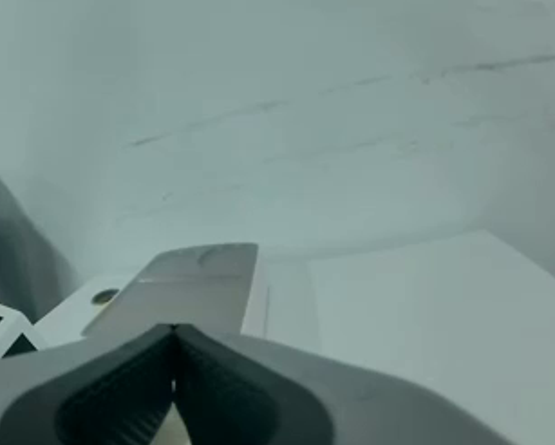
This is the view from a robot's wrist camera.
the surface at (x=203, y=313) further from lens than the surface at (x=174, y=120)
Write 1 for yes and 0 for no.

0

What distance is the surface at (x=111, y=122) from the camera at? Report lengths in cm. Write numbers in words.

Forty-nine centimetres.

How far off is the surface at (x=65, y=28) from whoever took this picture? Report lengths in cm. Write numbers in words.

Forty-one centimetres.

From the camera, how far is the surface at (x=375, y=26)? Report lengths in cm. Write numbers in words.

Forty-five centimetres.

The surface at (x=203, y=313) to the surface at (x=65, y=28), how far? Report lengths in cm. Write numbers in words.

Sixty-nine centimetres.

What's the depth of the surface at (x=185, y=87) in this frame? Report lengths in cm. Write numbers in words.

Forty-eight centimetres.

